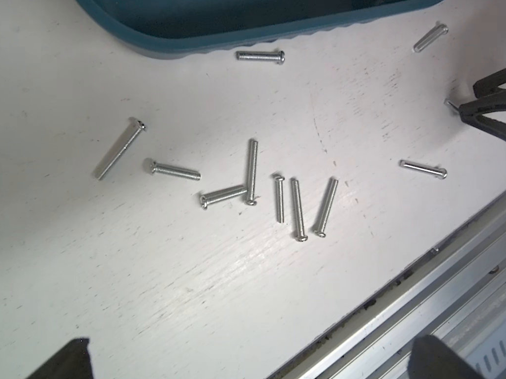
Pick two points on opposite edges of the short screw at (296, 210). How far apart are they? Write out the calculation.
Physical size: about 4.5 cm
Opposite edges: (291, 178), (302, 241)
Size in pixels = sqrt((302 - 291)^2 + (241 - 178)^2) = 64 px
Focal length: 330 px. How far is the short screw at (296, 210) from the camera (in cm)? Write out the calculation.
Depth = focal length * physical size / size in pixels = 330 * 4.5 / 64 = 23.2 cm
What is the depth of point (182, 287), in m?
0.227
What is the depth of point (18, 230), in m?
0.197
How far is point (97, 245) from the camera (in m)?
0.210
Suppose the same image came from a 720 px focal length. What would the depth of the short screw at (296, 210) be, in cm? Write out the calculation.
Depth = focal length * physical size / size in pixels = 720 * 4.5 / 64 = 50.6 cm
